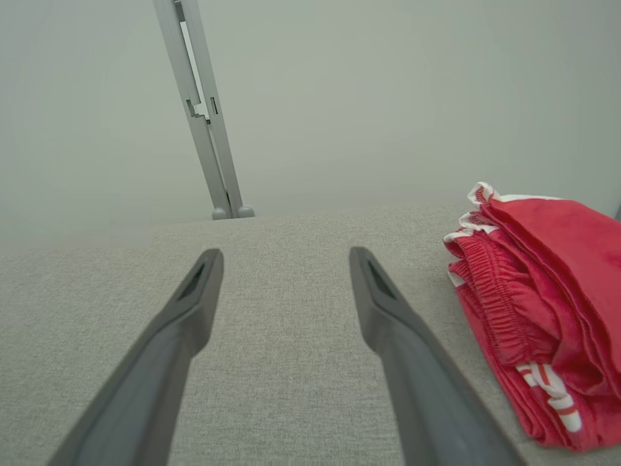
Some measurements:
Q1. If I drew a straight line from point (183, 74) to point (564, 96), how long would it be? Measure in inches.
A1. 30.2

Q2. What distance is point (319, 98) from the camera at? Measure in inches.
A2. 26.1

Q3. Point (183, 74) — depth? Measure in inches.
A3. 24.8

Q4. How far back is point (564, 96) relative to point (129, 393), as seen by the camera? Measure in inches.
A4. 24.4

Q5. Which one is more distant from the lens: point (539, 71) or point (185, 420)?
A5. point (539, 71)

